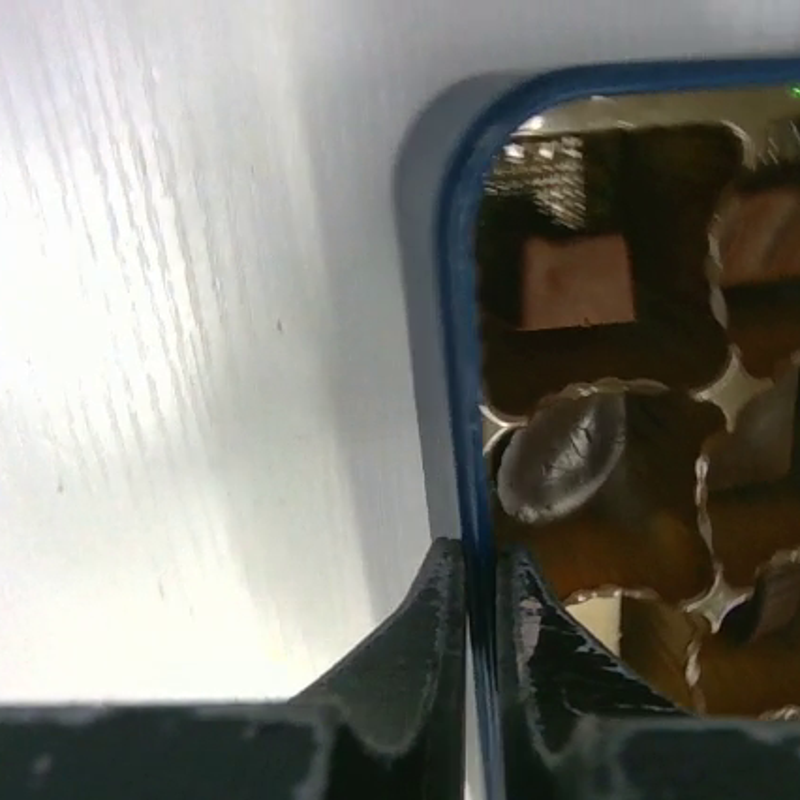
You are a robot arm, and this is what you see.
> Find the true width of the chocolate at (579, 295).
approximately 22 mm
